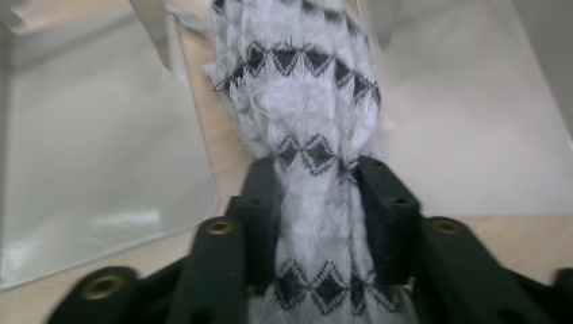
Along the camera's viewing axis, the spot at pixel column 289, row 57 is 0.095 metres out.
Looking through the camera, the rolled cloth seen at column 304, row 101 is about 0.091 metres away.
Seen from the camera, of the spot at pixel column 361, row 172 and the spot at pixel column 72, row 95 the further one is the spot at pixel column 72, row 95.
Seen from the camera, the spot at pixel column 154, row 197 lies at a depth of 0.122 metres.
